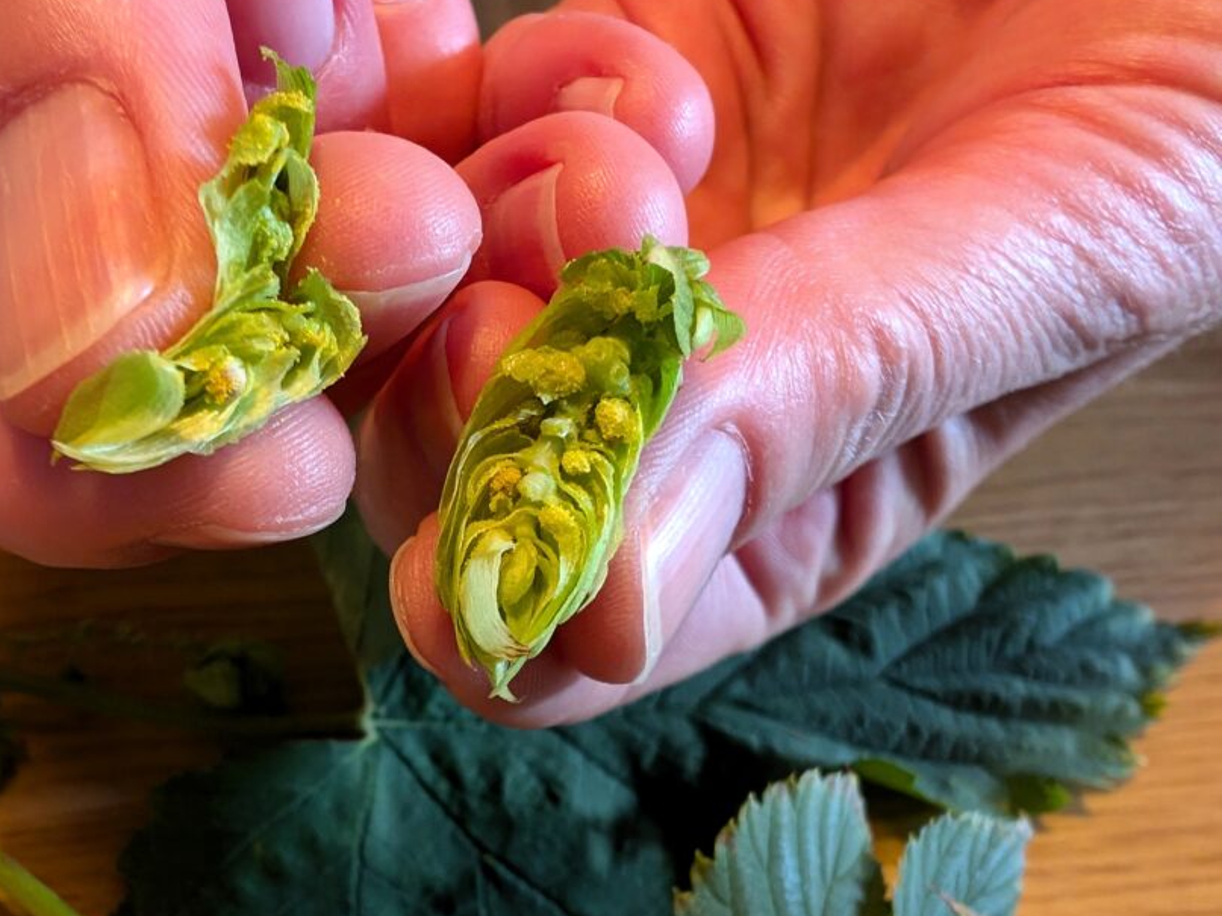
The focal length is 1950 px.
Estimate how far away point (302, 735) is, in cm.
15.8
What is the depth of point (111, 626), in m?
0.160
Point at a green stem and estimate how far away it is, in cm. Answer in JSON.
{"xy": [35, 887], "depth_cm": 14.5}
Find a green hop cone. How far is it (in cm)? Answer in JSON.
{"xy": [567, 447], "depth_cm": 10.9}
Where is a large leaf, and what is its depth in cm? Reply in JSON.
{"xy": [562, 830], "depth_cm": 15.6}
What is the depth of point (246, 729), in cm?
15.5
